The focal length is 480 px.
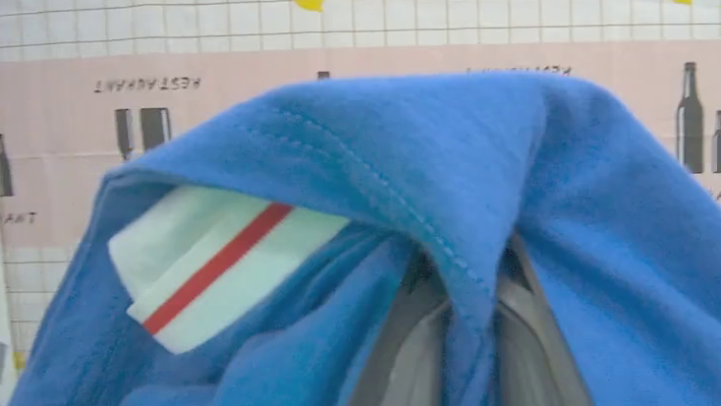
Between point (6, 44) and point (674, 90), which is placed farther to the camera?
point (6, 44)

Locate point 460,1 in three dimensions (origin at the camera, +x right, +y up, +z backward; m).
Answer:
(0.146, 0.301, -0.698)

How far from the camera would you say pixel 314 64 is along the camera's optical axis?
74.0 cm

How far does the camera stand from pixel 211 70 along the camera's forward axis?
2.526 feet

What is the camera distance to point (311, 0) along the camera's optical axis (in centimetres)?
73.2

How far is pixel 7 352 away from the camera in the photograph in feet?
2.914

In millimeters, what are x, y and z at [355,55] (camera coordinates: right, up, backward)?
(-8, 222, -733)

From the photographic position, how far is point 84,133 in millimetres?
816

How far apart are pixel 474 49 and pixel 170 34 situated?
456 millimetres

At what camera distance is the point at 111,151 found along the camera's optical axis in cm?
81.1

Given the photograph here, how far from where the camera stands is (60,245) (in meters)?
0.849

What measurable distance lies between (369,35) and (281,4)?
138mm

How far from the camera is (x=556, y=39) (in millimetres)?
682

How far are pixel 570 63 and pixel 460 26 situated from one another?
6.90 inches

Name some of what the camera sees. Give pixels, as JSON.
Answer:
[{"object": "garment", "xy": [608, 261]}]

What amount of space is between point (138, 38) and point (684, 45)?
0.825 meters

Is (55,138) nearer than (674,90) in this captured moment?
No
